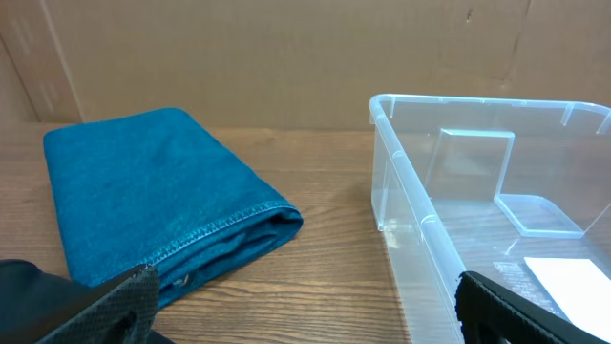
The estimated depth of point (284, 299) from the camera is 11 inches.
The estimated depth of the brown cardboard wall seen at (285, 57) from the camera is 22 inches.
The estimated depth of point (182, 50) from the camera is 22 inches.
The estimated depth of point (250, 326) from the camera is 10 inches.
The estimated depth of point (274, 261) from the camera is 13 inches.
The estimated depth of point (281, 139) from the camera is 23 inches.
